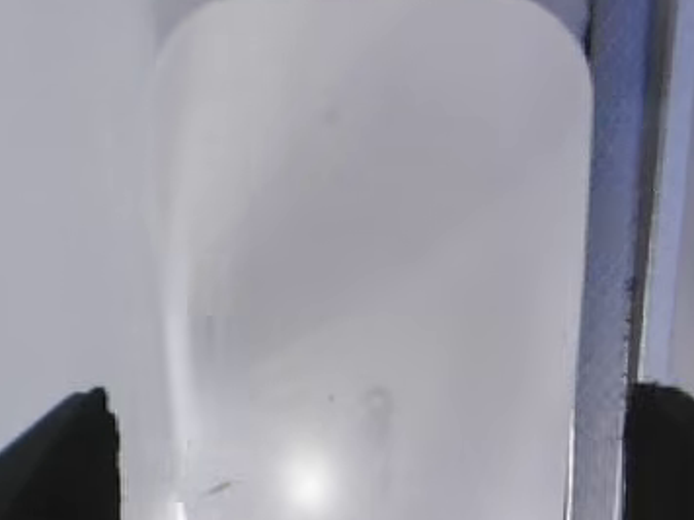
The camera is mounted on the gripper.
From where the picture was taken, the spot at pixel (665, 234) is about 18 centimetres away.
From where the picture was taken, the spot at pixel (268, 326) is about 15 centimetres away.
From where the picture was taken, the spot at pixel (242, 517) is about 17 centimetres away.
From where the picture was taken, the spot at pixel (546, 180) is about 14 centimetres away.
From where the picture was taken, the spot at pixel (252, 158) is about 14 centimetres away.
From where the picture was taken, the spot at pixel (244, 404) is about 16 centimetres away.
